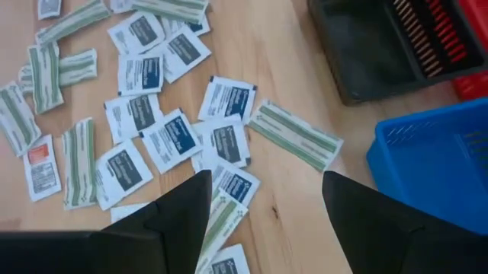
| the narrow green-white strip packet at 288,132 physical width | 33 mm. |
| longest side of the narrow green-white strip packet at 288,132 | 88 mm. |
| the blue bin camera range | 226 mm. |
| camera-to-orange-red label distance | 253 mm. |
